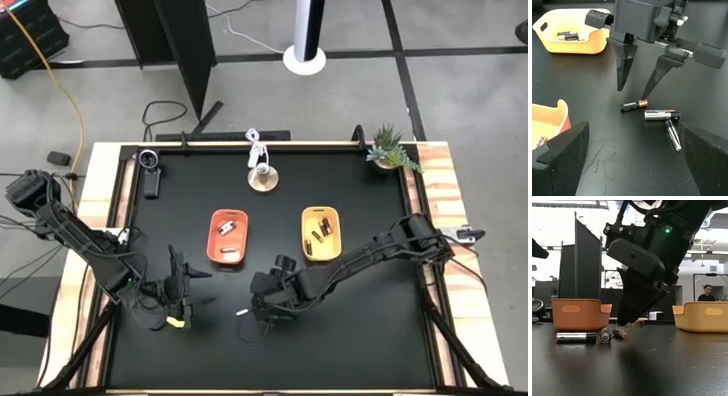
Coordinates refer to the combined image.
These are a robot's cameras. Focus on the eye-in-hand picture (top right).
between the spot at (638, 72) and the spot at (695, 114) which is further from camera The spot at (638, 72).
Need the closer of the copper-ended battery near (633, 105) and the spot at (556, 37) to the camera. The copper-ended battery near (633, 105).
The spot at (553, 117) is it farther from camera than the spot at (564, 164)? Write 1 for yes and 0 for no. 1
what is distance between the spot at (652, 80) and the copper-ended battery near (633, 105)
(Unit: inches) 2.2 inches.
What distance is the spot at (628, 29) from the camera at in inches? 7.8 inches.
What's the length of the vector from the spot at (695, 114) to the spot at (564, 164) in inches? 9.6 inches.
